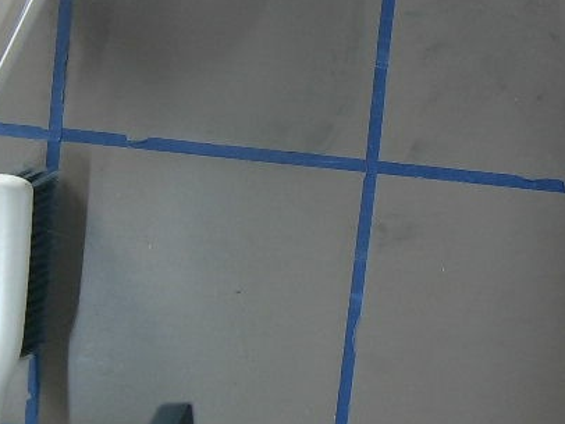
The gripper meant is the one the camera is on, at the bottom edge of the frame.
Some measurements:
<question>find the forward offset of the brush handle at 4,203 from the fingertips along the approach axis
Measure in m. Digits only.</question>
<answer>0.284</answer>
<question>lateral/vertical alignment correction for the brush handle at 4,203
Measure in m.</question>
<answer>0.242 to the left, 0.017 up</answer>
